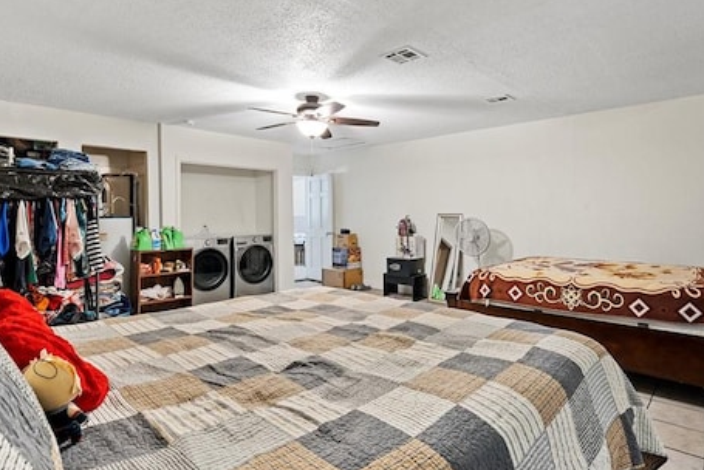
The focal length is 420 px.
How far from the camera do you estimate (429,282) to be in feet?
19.5

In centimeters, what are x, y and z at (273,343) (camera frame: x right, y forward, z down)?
(-30, 165, 42)

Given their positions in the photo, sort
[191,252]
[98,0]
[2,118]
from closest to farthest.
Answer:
[98,0] < [2,118] < [191,252]

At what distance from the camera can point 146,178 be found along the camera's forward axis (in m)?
4.76

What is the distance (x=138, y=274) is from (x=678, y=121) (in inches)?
223

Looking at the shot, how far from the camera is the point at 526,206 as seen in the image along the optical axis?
16.6 ft

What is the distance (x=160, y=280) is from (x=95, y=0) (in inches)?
131

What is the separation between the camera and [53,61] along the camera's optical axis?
2.87 m

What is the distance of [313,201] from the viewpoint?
7.46 metres

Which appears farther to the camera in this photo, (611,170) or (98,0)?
(611,170)

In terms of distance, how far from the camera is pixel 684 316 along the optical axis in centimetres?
267

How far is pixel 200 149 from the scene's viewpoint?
5.16 meters

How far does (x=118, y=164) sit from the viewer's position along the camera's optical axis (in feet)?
16.0

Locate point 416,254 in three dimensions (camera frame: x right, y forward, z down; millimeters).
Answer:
(962, 6065, 272)

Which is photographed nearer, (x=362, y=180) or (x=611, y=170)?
(x=611, y=170)

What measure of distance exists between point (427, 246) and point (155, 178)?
3647mm

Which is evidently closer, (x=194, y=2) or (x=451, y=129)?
(x=194, y=2)

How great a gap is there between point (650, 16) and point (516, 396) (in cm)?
231

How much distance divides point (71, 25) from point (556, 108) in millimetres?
4179

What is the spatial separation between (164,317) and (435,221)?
4.45 meters

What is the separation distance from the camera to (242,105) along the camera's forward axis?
3977mm

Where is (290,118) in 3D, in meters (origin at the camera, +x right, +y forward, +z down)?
(-0.65, 4.45, -1.26)

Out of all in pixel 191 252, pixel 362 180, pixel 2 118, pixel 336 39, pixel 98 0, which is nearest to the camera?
pixel 98 0
